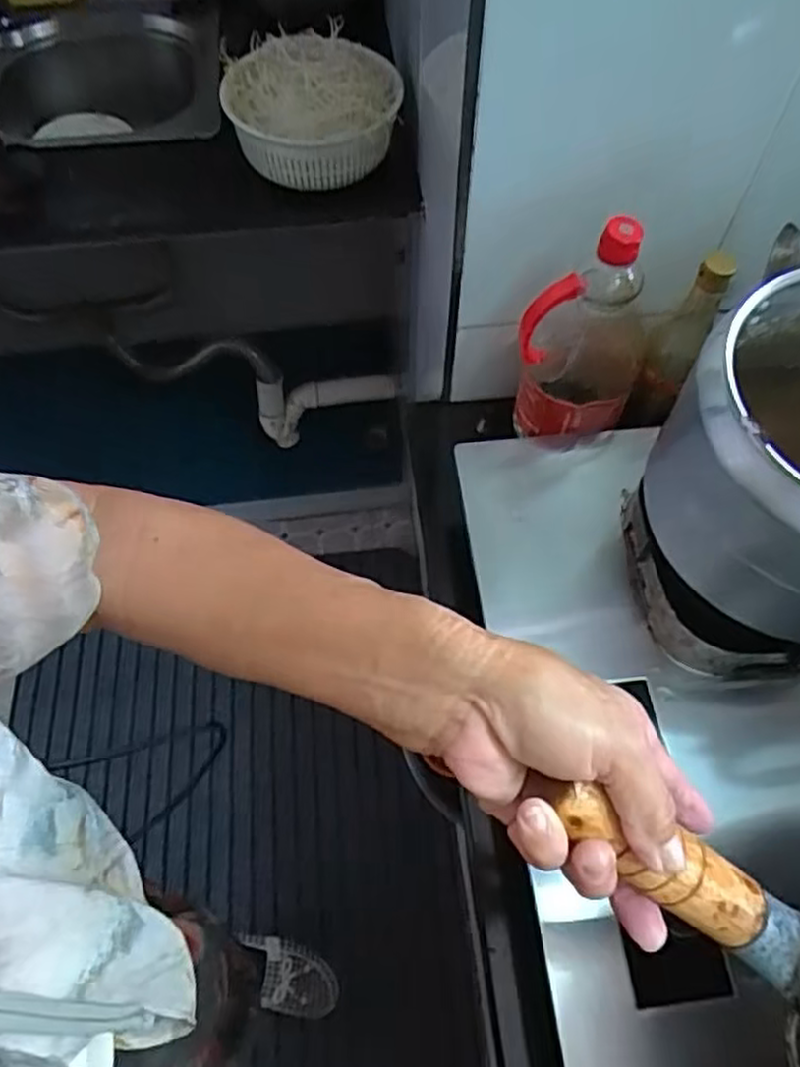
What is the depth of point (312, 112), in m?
0.842
